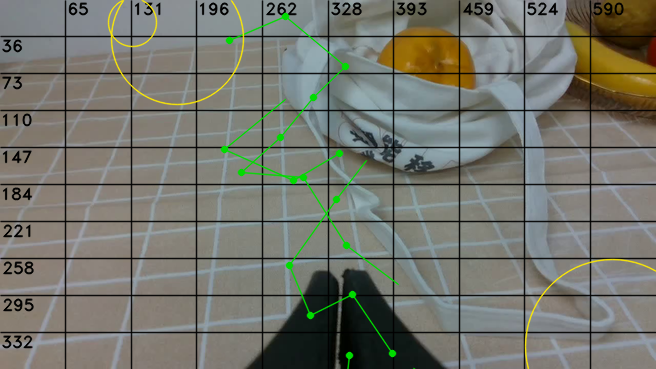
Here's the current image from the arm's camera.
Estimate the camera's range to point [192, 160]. The camera is separated from point [192, 160] by 37.8 cm.
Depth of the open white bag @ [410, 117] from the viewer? The range from the camera to the open white bag @ [410, 117] is 33.2 cm.
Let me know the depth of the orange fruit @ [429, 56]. From the lens, the orange fruit @ [429, 56] is about 35.0 cm away.
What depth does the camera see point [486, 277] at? In camera coordinates, point [486, 277] has a depth of 28.2 cm.
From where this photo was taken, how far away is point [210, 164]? Looking through the camera, point [210, 164] is about 37.2 cm away.
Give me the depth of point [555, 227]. Point [555, 227] lies at roughly 31.1 cm from the camera.
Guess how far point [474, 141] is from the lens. Seen from the camera, point [474, 141] lies at a depth of 33.4 cm.
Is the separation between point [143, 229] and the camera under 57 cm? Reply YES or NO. YES
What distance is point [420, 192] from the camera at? The depth of point [420, 192] is 34.1 cm.
